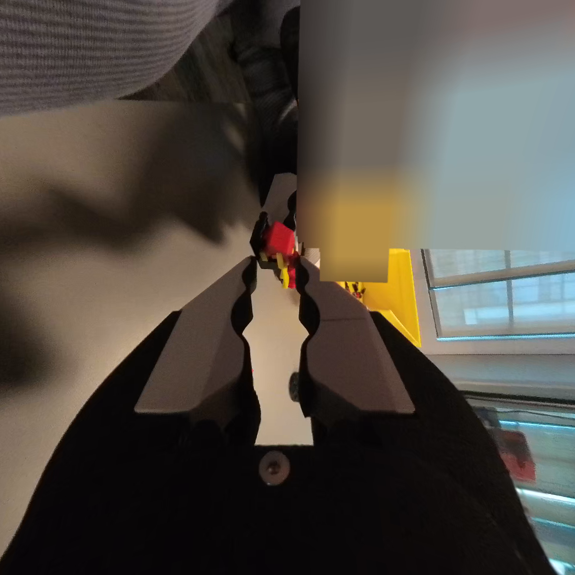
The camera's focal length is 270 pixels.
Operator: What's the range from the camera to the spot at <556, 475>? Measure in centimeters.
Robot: Approximately 377.2 centimeters.
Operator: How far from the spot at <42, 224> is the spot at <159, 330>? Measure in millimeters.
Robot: Approximately 96 millimeters.
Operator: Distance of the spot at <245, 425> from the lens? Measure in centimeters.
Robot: Approximately 22.3 centimeters.
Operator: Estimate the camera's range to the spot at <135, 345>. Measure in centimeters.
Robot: Approximately 15.5 centimeters.
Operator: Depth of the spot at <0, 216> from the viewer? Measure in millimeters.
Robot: Approximately 111 millimeters.
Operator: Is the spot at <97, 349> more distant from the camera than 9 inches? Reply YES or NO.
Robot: NO.
